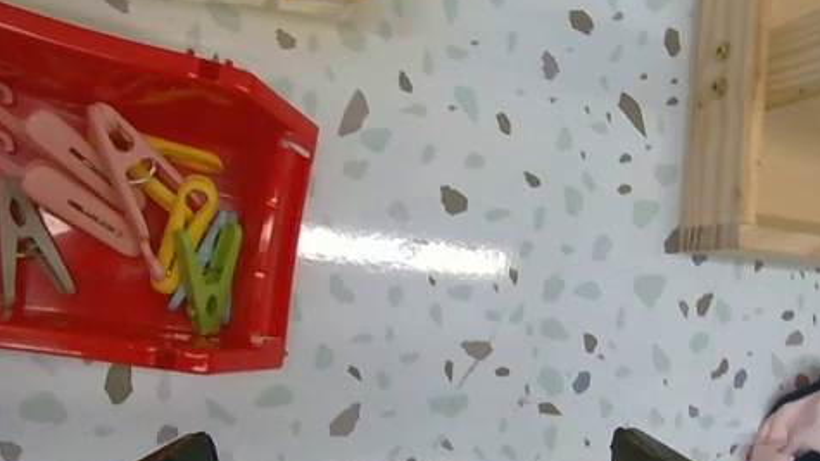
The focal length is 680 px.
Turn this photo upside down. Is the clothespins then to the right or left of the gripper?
right
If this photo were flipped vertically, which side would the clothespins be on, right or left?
left
